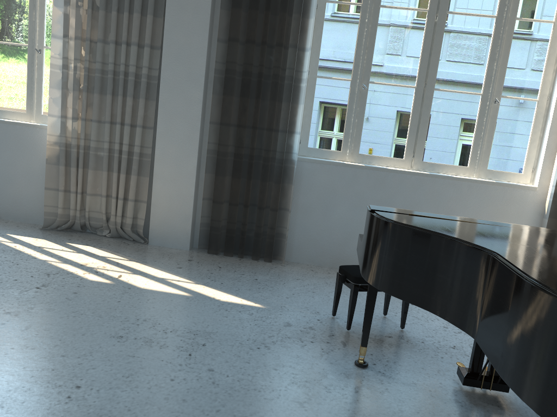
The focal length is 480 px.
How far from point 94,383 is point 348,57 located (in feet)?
10.3

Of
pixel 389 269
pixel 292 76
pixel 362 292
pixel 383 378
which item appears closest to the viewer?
pixel 389 269

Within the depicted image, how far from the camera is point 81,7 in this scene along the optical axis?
4020 millimetres

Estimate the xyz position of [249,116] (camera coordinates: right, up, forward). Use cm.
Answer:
(-24, 83, 405)

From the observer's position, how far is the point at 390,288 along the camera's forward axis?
1.94 metres

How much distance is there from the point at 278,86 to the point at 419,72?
117 centimetres

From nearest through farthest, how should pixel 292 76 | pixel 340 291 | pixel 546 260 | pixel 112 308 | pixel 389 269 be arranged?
pixel 546 260
pixel 389 269
pixel 112 308
pixel 340 291
pixel 292 76

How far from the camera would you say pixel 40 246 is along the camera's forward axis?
3805mm

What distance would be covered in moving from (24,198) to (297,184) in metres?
2.54

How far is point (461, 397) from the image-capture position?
2.25m

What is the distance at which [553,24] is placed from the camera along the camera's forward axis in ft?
12.4

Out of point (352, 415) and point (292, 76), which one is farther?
point (292, 76)

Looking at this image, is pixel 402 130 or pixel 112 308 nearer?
pixel 112 308

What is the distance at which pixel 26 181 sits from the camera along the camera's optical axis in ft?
14.5

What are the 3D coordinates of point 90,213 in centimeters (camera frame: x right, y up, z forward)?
(-168, 1, 432)

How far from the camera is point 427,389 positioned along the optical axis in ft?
7.49

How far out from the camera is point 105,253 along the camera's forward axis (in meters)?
3.84

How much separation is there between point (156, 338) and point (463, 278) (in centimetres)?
156

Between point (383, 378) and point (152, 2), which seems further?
point (152, 2)

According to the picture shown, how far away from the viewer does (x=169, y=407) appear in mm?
1901

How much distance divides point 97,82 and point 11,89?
3.17ft

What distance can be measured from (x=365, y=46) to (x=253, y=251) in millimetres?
1951

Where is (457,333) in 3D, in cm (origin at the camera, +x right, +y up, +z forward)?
(113, -75, 304)
